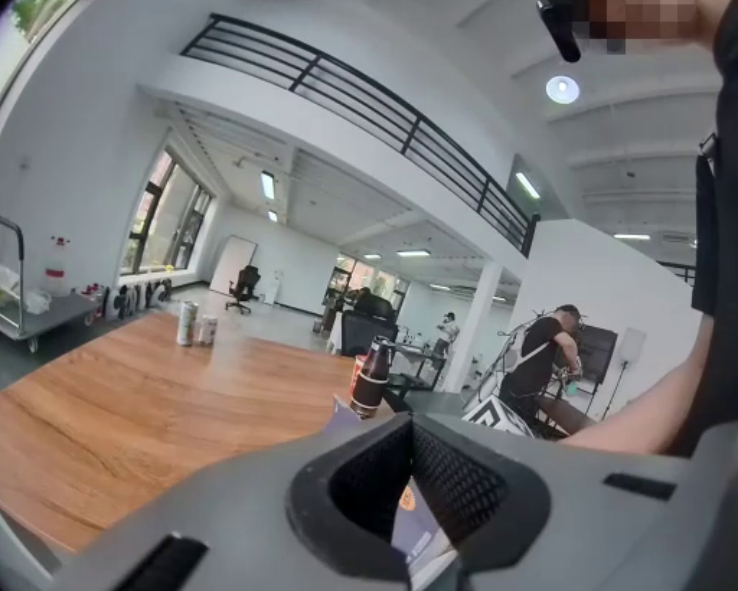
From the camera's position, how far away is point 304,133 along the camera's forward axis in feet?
6.37

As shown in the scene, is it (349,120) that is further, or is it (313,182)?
(313,182)

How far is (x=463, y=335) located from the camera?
3.27 meters

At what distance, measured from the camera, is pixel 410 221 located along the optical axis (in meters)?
3.43

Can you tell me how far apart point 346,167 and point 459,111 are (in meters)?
2.32

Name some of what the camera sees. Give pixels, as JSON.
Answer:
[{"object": "book", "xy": [425, 523]}]

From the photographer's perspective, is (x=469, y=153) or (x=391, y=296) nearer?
(x=469, y=153)

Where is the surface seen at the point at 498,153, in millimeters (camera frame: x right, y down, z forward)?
(2261, -2671, 3155)

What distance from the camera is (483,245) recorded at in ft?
9.85

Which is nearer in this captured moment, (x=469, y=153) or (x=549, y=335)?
(x=549, y=335)

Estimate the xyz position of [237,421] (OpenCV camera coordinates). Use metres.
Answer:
(-0.315, 0.285, 0.434)

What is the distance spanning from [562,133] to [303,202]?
228.37 inches

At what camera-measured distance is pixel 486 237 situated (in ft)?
9.82

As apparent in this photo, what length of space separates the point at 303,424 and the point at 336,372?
424 mm

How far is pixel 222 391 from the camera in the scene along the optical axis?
524 mm

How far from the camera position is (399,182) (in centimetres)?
240.0

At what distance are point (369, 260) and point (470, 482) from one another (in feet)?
17.65

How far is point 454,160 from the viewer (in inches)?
110.65
